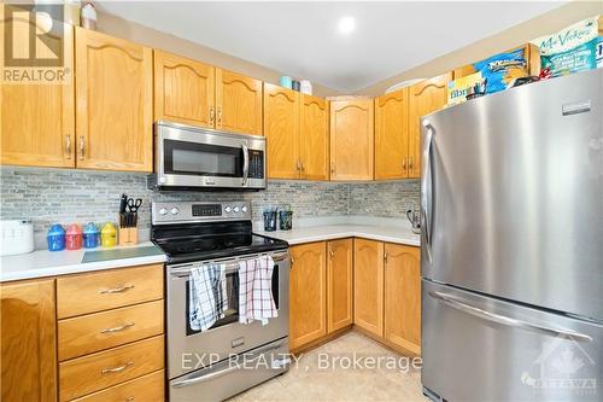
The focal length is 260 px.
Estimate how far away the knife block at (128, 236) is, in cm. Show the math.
Edge pixels: (118, 236), (138, 236)
Real span ≈ 12.9 cm
Span in the image = 138 - 118 = 20 px
Distance from the camera = focal length * real span / span in the image = 260 * 12.9 / 20 = 167.7 cm
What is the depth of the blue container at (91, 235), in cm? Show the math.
Edge pixels: (91, 222), (91, 248)
Real span ≈ 16.1 cm
Span in the image = 248 - 222 = 26 px
Distance from the camera = focal length * real span / span in the image = 260 * 16.1 / 26 = 161.0 cm
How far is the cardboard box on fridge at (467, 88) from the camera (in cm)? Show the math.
Edge pixels: (447, 94), (484, 82)
Real span ≈ 22.3 cm
Span in the image = sqrt((484 - 447)^2 + (94 - 82)^2) = 39 px
Distance from the camera = focal length * real span / span in the image = 260 * 22.3 / 39 = 148.7 cm
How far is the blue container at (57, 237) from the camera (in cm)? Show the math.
Edge pixels: (56, 223), (56, 251)
Real span ≈ 16.0 cm
Span in the image = 251 - 223 = 28 px
Distance from the camera = focal length * real span / span in the image = 260 * 16.0 / 28 = 148.6 cm
